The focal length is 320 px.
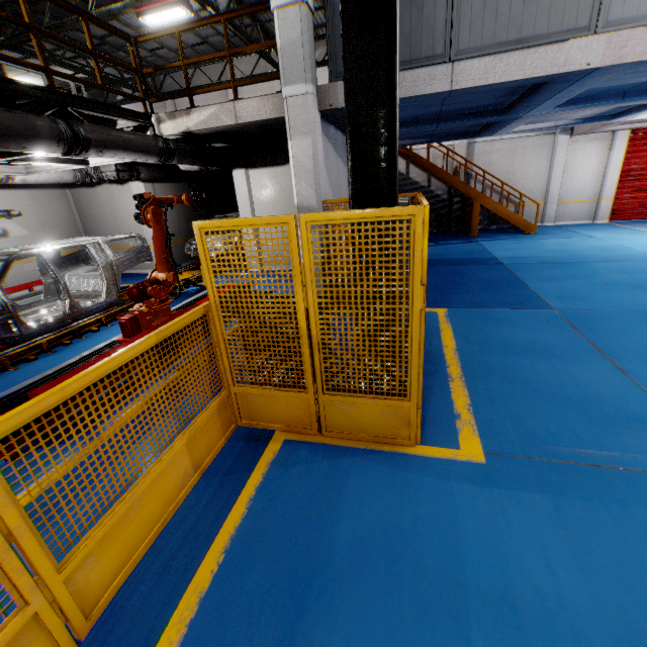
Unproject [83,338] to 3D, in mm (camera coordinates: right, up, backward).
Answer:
(-4981, -304, -6711)

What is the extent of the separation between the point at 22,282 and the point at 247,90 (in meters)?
13.8

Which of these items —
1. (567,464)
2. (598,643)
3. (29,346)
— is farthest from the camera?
(29,346)

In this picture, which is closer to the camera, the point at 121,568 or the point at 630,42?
the point at 121,568

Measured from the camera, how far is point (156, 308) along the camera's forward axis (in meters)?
5.79

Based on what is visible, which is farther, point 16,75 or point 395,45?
point 16,75

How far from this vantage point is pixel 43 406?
1.74 meters

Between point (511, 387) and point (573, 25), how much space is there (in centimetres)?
544

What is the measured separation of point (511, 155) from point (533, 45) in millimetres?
12134

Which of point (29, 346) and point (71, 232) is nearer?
point (29, 346)

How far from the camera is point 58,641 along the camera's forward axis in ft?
6.03

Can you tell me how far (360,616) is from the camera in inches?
77.5

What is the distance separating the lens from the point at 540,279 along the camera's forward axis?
7.89 m

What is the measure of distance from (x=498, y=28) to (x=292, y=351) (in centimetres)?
598

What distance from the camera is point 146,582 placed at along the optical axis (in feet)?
7.36

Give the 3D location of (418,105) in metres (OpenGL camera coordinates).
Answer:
(2.06, 4.74, -7.04)

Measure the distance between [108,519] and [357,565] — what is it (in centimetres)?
170

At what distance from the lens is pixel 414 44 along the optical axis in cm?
533

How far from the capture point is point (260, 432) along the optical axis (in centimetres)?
359

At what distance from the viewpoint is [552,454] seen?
2979 mm

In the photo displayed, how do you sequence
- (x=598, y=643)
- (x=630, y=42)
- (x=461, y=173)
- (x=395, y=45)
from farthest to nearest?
(x=461, y=173)
(x=630, y=42)
(x=395, y=45)
(x=598, y=643)

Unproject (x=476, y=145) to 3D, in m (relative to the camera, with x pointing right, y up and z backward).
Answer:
(7.26, 8.45, -15.33)

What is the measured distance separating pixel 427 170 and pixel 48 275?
1520 cm
